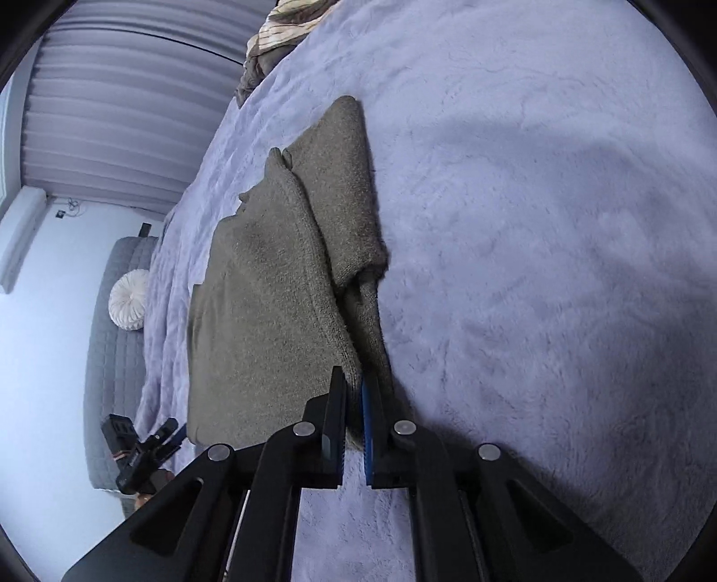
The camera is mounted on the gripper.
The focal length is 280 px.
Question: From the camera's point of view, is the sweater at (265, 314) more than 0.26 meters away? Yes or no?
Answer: no

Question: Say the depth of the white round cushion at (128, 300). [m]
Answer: approx. 1.150 meters

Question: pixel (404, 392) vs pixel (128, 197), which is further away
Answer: pixel (128, 197)

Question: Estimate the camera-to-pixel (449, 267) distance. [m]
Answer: approx. 0.094 meters

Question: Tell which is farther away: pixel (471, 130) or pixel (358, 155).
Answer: pixel (358, 155)

